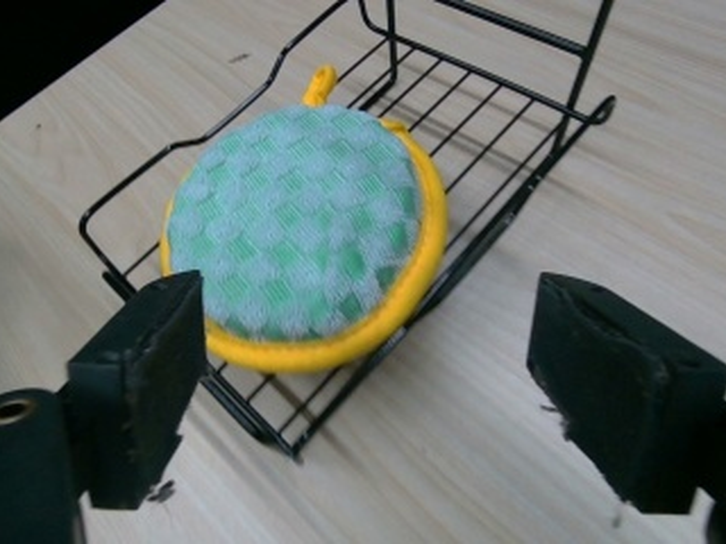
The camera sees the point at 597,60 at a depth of 29.0 cm.
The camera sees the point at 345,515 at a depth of 19.5 cm.
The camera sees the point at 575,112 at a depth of 22.8 cm.
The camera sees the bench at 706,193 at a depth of 24.2 cm.
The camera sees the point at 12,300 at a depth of 26.8 cm.
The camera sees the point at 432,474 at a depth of 19.8 cm.
